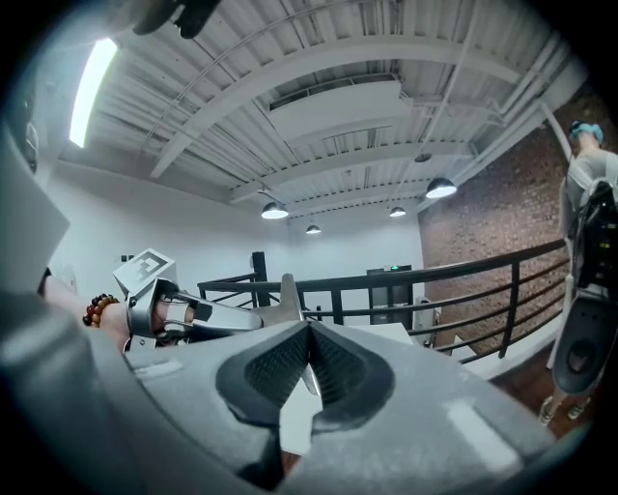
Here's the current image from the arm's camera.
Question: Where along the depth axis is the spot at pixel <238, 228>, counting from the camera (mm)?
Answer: Relative to the camera, the spot at pixel <238, 228> sits at a depth of 3616 millimetres.

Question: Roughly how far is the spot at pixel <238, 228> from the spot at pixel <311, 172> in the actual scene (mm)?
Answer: Measured point to point, the spot at pixel <238, 228> and the spot at pixel <311, 172> are 2329 millimetres apart.

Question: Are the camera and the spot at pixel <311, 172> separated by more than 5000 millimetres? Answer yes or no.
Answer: No

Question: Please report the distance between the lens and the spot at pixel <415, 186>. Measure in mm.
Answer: The spot at pixel <415, 186> is at a depth of 3782 millimetres.

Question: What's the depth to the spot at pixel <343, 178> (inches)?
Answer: In camera coordinates, the spot at pixel <343, 178> has a depth of 140.5 inches.

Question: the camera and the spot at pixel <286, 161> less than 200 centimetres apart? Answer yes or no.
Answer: No

